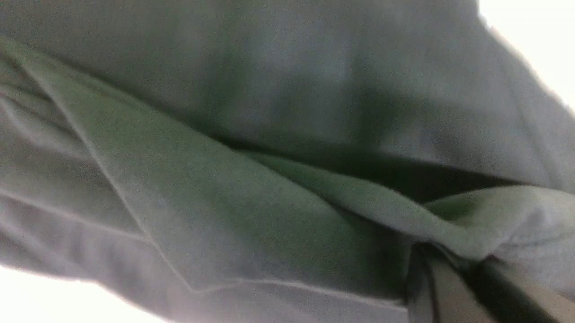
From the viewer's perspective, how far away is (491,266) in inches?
3.73

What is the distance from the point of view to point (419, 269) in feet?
0.315

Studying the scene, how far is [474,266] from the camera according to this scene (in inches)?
3.77

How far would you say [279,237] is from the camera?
12.2cm

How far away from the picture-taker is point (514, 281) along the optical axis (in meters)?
0.087

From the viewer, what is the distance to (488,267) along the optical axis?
0.094 meters
